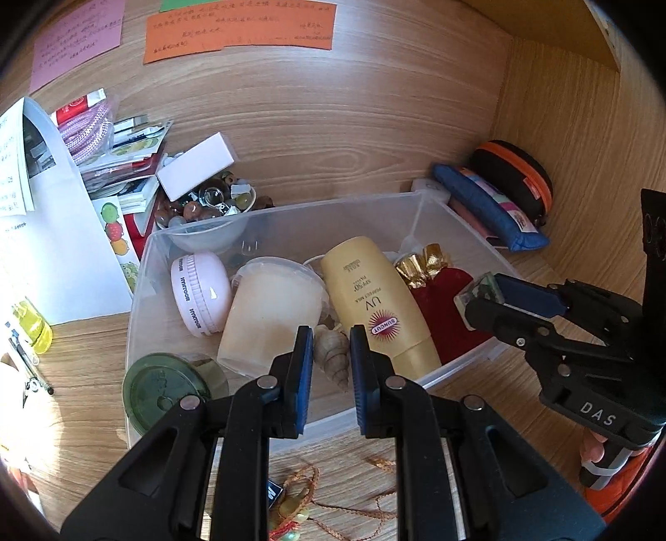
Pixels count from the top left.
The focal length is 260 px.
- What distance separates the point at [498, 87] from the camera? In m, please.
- About 0.291 m.
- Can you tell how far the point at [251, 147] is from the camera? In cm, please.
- Somewhere near 26.5 cm.
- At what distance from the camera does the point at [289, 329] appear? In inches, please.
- Its depth is about 5.5 in.
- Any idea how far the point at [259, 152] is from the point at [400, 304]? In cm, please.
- approx 23.9 cm
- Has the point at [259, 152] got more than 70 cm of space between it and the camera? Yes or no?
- no
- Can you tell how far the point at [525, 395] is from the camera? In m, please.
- Somewhere near 0.160 m.
